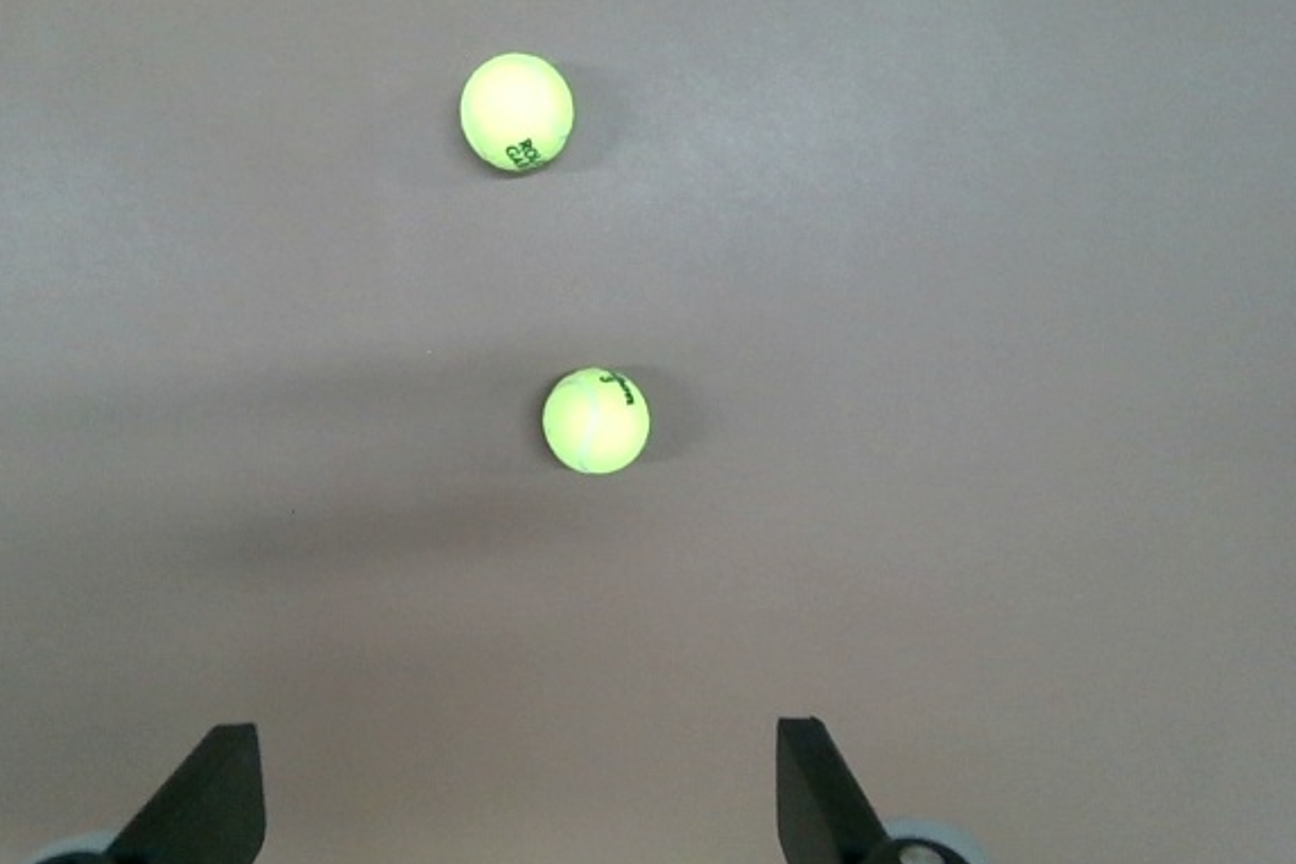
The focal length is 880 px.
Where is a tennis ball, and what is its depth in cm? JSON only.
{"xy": [514, 96], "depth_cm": 49.2}
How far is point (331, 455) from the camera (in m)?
0.605
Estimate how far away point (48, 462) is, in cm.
61.1
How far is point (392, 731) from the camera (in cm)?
64.6
